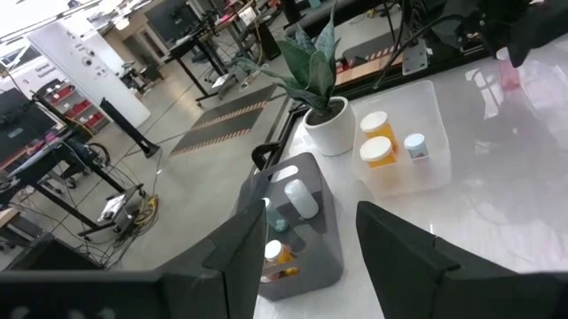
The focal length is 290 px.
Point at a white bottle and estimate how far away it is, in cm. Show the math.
Pixel: (300, 198)
Edge pixels: (290, 182), (313, 217)
Span in pixels = sqrt((313 - 290)^2 + (217 - 182)^2) = 42 px
True span: about 6.9 cm
Depth = focal length * true span / span in pixels = 290 * 6.9 / 42 = 47.6 cm
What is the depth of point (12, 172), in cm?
257.3
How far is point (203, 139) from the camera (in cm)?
362.3
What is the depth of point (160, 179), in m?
3.44
